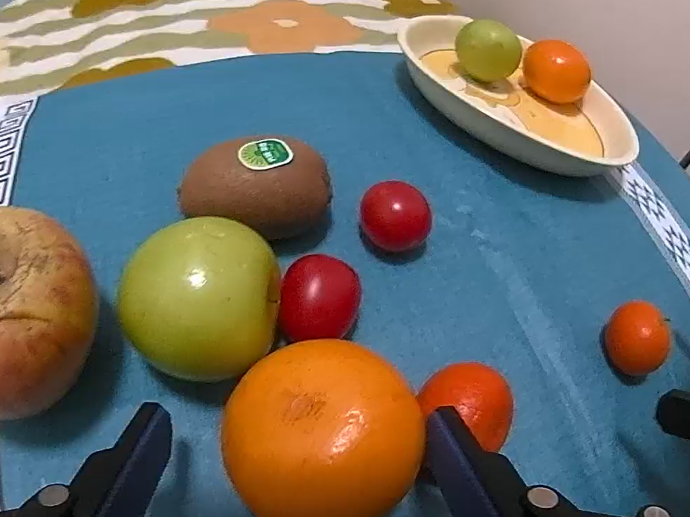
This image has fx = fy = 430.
Query: Using pixel coordinates with the origin at the top-left corner, does the green apple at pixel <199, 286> have a larger x value than the large orange at pixel <324, 430>?
Result: No
Query: Which side of the large orange at pixel <324, 430>, right or left in the camera view, faces away from the green apple?
Result: Right
Query: Sorting items by how far they are from the camera, farthest first, does the kiwi come after the large orange at pixel <324, 430>?
Result: No
Query: If you cropped rows off the bottom of the photo one at a time, which of the green apple or the kiwi would disappear first?
Result: The green apple
